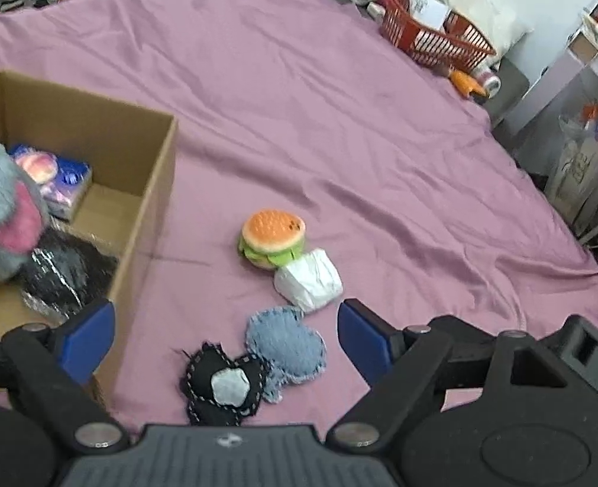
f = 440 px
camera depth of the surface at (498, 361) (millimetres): 87
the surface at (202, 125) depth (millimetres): 393
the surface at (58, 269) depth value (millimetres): 246
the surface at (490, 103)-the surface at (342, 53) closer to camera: surface at (342, 53)
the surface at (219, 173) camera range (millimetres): 378
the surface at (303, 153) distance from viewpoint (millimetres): 428
